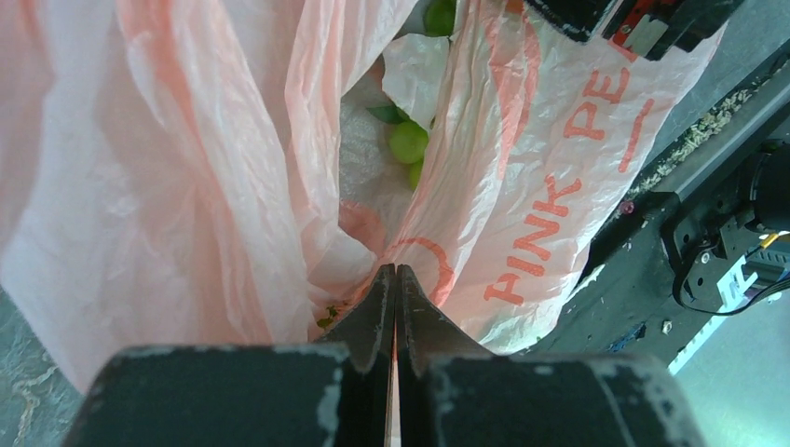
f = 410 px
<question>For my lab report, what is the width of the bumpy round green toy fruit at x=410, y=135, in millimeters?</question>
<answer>I'd put it at 17 mm.</answer>
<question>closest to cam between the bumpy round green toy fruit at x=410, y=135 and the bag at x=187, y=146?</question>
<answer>The bag is nearer the lens.</answer>
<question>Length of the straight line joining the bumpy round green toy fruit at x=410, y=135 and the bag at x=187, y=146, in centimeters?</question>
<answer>About 9.2 cm.</answer>
